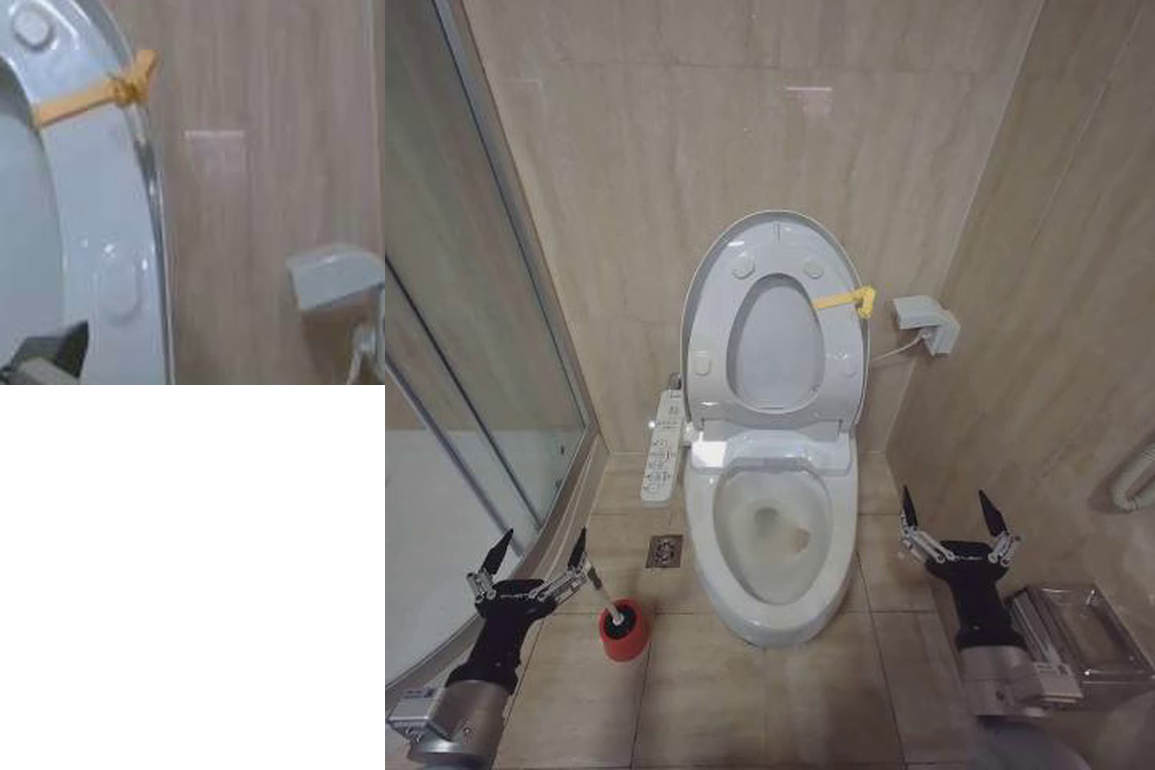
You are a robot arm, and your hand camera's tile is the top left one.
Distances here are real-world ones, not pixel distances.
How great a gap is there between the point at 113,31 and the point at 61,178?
4.80 inches

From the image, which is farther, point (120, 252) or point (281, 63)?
point (281, 63)

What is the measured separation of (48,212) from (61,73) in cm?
10.3

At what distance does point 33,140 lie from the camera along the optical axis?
622mm

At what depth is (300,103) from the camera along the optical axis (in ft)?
2.83

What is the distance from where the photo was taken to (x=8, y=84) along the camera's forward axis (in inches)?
24.47

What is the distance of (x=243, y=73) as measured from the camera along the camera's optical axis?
0.87 metres

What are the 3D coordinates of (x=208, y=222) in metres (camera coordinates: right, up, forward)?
(0.023, -0.029, 0.864)

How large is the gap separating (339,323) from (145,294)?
1.359ft

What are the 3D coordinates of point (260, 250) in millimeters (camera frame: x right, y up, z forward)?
(94, -59, 859)

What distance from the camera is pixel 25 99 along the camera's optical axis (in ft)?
2.03

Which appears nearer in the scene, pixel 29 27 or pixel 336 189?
pixel 29 27

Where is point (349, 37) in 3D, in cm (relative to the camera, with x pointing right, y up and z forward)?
(22.2, 16.5, 86.1)

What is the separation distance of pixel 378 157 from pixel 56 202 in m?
0.46

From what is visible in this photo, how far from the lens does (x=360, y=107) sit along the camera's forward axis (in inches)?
33.61

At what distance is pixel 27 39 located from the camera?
0.59 m

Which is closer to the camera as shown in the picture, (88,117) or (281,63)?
(88,117)

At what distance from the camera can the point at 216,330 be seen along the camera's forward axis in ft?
2.82

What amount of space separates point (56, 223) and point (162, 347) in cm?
16.4

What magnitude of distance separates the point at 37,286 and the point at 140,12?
1.257ft

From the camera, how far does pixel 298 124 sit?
2.823 ft
